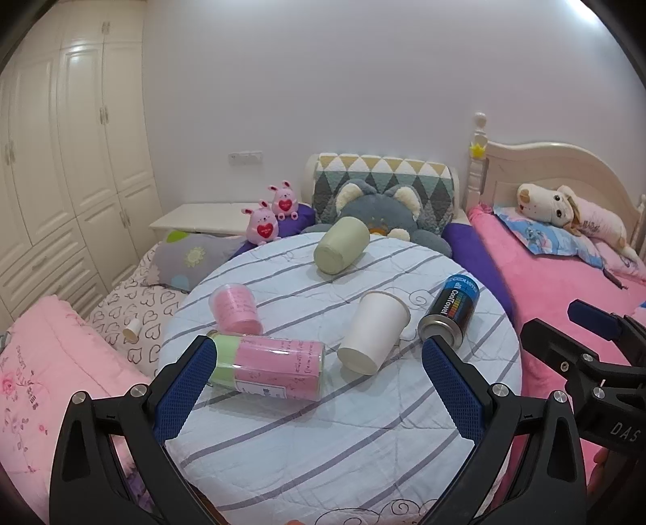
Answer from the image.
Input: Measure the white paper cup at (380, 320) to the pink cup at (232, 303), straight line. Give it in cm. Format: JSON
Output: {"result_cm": 18.8}
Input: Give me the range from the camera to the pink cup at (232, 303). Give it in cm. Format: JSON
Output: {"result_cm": 31.1}
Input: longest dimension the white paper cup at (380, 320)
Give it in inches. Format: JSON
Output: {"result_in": 4.1}
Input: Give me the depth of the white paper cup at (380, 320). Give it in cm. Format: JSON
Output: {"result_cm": 27.8}
